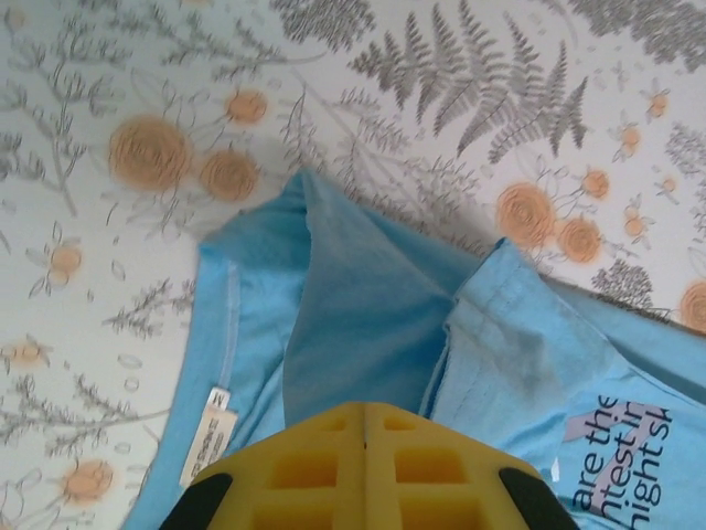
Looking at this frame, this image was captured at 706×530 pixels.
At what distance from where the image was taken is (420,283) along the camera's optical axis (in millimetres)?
227

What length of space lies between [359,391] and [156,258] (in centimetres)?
12.2

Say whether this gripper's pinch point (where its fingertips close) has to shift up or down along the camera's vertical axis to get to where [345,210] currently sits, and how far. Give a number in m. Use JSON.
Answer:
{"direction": "up", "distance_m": 0.064}

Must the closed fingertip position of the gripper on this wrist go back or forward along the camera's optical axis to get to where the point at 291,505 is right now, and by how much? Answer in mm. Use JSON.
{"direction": "back", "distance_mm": 36}

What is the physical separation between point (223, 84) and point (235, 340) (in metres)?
0.137

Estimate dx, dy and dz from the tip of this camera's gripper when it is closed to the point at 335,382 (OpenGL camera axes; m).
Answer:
(-0.012, -0.023, -0.118)

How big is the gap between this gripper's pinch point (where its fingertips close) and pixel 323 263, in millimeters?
127

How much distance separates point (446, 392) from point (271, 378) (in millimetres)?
89

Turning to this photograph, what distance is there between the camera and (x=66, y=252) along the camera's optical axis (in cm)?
20.9

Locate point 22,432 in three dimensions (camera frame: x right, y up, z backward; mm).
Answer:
(-156, -78, -199)

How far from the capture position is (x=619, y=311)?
270mm

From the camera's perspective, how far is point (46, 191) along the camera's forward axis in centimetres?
20.9

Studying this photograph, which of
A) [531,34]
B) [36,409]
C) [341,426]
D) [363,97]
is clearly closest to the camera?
[341,426]

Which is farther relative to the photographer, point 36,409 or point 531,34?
point 531,34

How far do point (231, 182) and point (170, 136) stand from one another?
0.128 ft

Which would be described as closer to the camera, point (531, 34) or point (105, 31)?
point (105, 31)

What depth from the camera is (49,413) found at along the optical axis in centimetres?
20.2

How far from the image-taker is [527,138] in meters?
0.268

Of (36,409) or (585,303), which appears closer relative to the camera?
(36,409)

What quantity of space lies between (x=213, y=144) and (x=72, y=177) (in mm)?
70

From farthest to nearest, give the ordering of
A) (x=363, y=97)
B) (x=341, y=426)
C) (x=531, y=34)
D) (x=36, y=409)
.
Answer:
(x=531, y=34) > (x=363, y=97) > (x=36, y=409) > (x=341, y=426)

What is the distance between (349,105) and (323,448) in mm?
212

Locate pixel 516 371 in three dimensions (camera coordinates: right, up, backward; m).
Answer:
(0.082, -0.054, -0.220)

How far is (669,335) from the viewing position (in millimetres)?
275

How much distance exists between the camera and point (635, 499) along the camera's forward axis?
264 millimetres

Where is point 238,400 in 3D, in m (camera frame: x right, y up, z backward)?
(-0.061, -0.069, -0.220)

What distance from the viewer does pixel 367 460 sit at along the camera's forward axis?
0.218 feet
